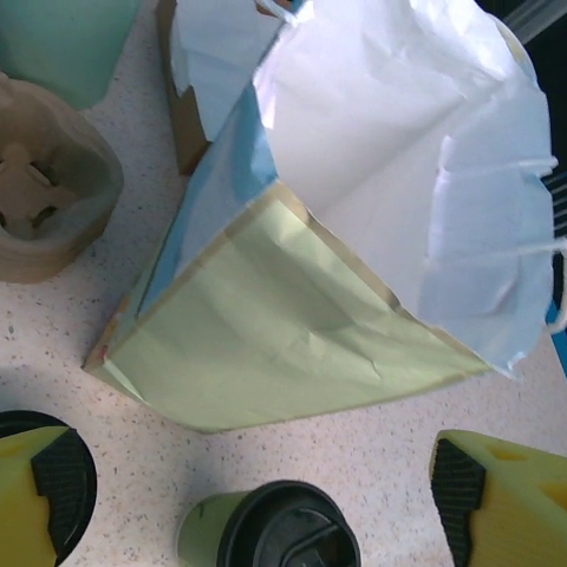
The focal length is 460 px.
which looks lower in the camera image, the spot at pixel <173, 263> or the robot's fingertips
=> the robot's fingertips
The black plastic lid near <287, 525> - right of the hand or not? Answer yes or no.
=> yes
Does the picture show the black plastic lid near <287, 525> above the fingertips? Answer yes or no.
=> no
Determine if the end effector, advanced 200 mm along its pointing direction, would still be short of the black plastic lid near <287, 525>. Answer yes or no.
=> no
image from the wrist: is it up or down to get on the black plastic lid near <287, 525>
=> down
